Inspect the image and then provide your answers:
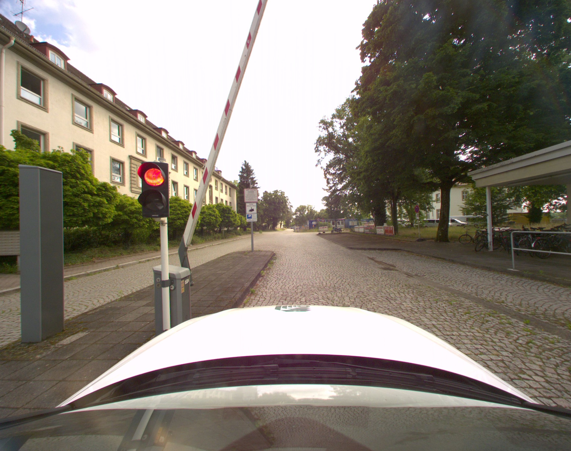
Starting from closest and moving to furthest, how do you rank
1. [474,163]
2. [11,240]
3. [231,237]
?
[11,240]
[474,163]
[231,237]

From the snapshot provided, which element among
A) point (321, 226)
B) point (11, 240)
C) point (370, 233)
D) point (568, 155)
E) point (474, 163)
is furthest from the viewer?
point (321, 226)

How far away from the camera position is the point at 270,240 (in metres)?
23.3

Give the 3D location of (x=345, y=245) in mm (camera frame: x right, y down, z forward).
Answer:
(4570, 1726, 17546)

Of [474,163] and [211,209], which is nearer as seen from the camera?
[474,163]

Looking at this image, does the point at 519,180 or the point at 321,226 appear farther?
the point at 321,226

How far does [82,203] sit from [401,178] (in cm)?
1960

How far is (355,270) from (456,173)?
12484 millimetres

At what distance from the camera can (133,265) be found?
437 inches

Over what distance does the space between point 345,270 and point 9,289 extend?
10.5 m

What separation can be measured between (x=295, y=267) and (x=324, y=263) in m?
1.54

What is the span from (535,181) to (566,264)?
15.0 feet

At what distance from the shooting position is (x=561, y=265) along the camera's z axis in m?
6.38

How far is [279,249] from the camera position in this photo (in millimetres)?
14284

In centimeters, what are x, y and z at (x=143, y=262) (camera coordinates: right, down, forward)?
(-809, 211, 1188)

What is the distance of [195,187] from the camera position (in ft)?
110

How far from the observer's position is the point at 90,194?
10.3 meters

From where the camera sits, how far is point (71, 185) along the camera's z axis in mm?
9216

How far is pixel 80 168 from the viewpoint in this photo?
9.44 metres

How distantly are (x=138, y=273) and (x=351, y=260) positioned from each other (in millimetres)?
8813

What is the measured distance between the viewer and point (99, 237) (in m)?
15.3

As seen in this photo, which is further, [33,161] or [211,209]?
[211,209]

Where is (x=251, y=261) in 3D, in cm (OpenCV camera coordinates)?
(-155, 146, 862)
